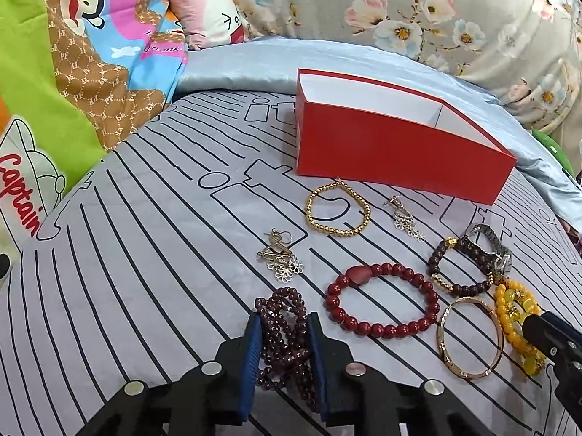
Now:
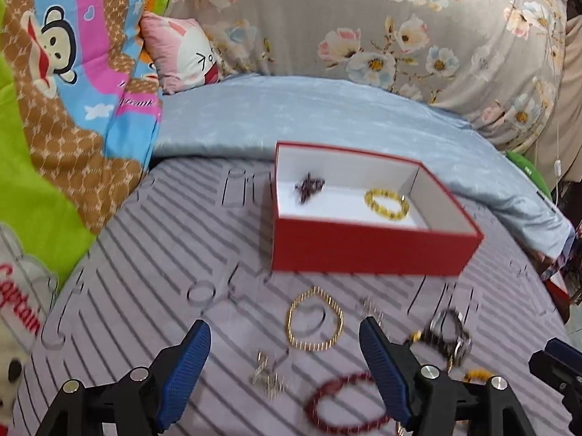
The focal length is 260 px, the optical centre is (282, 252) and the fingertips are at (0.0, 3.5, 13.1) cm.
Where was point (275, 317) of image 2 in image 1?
[293, 202]
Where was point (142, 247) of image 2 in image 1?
[157, 148]
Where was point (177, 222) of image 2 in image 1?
[196, 131]
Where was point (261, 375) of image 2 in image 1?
[273, 253]
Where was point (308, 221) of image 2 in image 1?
[337, 107]
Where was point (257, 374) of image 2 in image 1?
[267, 252]
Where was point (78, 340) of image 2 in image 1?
[73, 229]
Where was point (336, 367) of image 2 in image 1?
[362, 256]
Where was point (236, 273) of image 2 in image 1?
[254, 166]
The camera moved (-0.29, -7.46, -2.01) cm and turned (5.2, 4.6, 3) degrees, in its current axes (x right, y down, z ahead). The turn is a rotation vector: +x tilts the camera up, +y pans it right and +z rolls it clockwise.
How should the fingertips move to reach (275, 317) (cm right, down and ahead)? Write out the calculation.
In image 1: (293, 202)
Lens distortion: small
Without the rotation = (293, 202) rotated by (-5.2, -4.6, -3) degrees = (270, 226)
Parallax in y = 226 − 317 = -91 px
Pixels from centre = 226 − 252 = -26 px
Depth = (focal length × move down − pixels from centre × move ahead) ÷ parallax = (260 × (-7.46) − (-26) × (-2.01)) ÷ (-91) = (-1939.6 − 52.26) ÷ (-91) = -1991.86 ÷ (-91) = 21.9 cm
Right of the camera = (x − centre x) × depth ÷ focal length = (275 − 282) × 21.9 ÷ 260 = -0.6 cm
Down from the camera = (y − centre y) × depth ÷ focal length = (317 − 252) × 21.9 ÷ 260 = 5.5 cm
From the fingertips = (right, down, depth) − fingertips = (-0.6, 5.5, 21.9) − (0.0, 3.5, 13.1) = (-0.6, 2.0, 8.8) cm
Would closing now pinch that exact spot? no
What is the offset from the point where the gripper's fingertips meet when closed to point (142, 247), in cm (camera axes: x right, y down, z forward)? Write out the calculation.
In image 1: (157, 148)
Lens distortion: too large to triangulate
Estimated depth ≈ 25.3 cm
Right of the camera ≈ -15.3 cm
Down from the camera ≈ -0.6 cm
From the fingertips = (right, down, depth) − fingertips = (-15.3, -0.6, 25.3) − (0.0, 3.5, 13.1) = (-15.3, -4.1, 12.2) cm
Would closing now pinch that exact spot? no
